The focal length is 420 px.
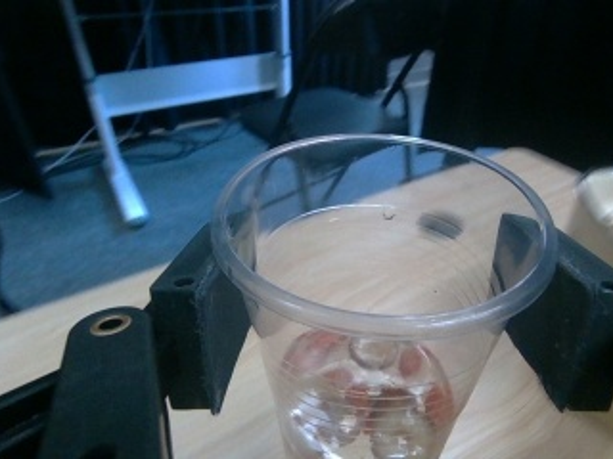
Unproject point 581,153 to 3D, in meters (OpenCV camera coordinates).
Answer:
(0.869, -0.239, 1.245)

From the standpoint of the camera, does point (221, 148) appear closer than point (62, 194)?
No

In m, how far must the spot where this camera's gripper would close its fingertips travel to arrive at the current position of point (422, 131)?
1.49

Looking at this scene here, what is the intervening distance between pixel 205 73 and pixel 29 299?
104.3 centimetres

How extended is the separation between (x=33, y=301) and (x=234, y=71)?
1.13 metres

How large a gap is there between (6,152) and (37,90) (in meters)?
0.52

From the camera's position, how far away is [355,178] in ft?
0.41

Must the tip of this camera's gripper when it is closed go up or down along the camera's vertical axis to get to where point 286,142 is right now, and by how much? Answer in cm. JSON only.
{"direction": "up", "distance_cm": 21.0}

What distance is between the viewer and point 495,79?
132.8 centimetres

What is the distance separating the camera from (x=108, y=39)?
5.535 ft

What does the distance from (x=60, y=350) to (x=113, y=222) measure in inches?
50.95

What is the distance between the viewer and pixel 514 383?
28.8 centimetres

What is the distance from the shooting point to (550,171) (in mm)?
542

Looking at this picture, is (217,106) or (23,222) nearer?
(23,222)

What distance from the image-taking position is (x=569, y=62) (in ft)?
3.95

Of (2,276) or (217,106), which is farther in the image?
(217,106)

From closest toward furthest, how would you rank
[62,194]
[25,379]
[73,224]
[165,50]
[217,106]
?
[25,379] → [73,224] → [62,194] → [165,50] → [217,106]

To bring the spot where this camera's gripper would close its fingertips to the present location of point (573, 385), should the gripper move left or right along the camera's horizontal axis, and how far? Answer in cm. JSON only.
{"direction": "right", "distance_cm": 3.1}

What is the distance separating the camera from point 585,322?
6.8cm

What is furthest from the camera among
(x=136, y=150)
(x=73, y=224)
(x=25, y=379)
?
(x=136, y=150)

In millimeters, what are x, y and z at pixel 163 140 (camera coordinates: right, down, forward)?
(-670, -423, 2025)

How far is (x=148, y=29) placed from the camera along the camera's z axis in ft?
5.66

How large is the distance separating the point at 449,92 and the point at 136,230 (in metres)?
1.17

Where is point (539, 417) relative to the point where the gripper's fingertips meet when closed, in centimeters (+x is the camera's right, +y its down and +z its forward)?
(13.8, 11.9, 15.4)

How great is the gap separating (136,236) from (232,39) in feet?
3.29

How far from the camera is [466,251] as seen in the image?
11.1cm

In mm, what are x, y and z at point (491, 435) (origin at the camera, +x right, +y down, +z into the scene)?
(120, 133, 259)
